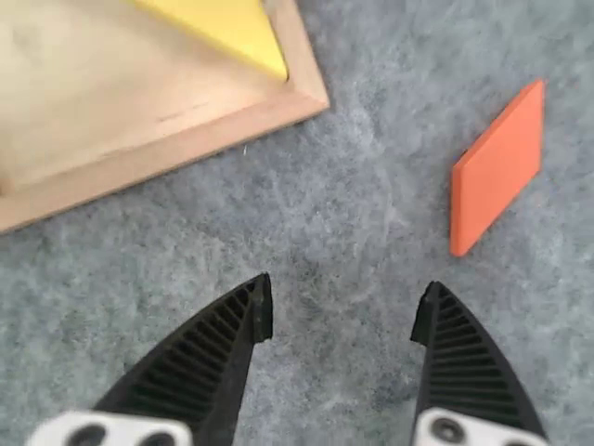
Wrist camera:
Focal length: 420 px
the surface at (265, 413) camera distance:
16 cm
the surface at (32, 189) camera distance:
13 cm
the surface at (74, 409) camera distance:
15 cm
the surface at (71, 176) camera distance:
14 cm
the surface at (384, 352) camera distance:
17 cm
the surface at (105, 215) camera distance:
14 cm
